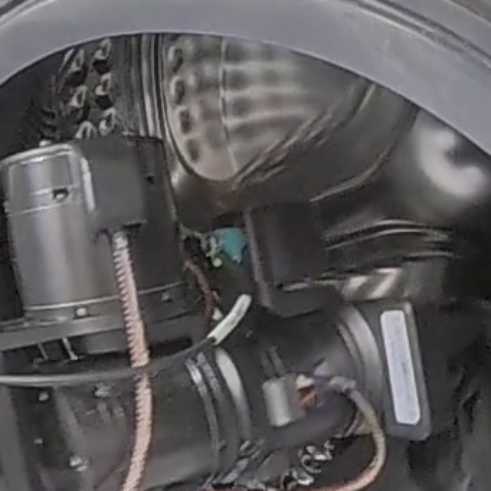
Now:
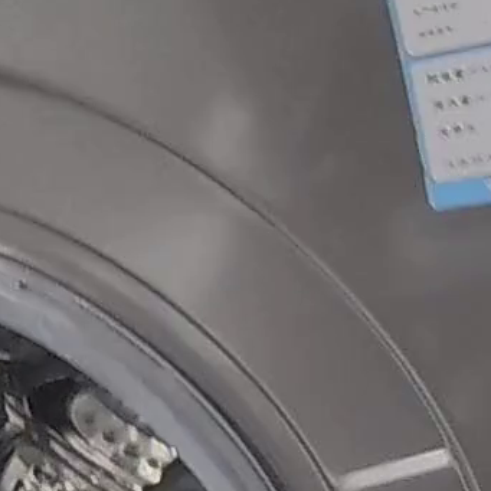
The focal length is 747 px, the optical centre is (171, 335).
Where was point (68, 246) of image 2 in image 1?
out of view
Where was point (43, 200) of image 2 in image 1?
out of view
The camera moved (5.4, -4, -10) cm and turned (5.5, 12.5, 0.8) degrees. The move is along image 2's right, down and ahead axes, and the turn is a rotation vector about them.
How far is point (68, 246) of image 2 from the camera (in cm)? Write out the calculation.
Same point in image 1: out of view, so can't triangulate
Depth: about 23.9 cm
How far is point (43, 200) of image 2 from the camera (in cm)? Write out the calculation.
Same point in image 1: out of view, so can't triangulate
Depth: about 23.3 cm
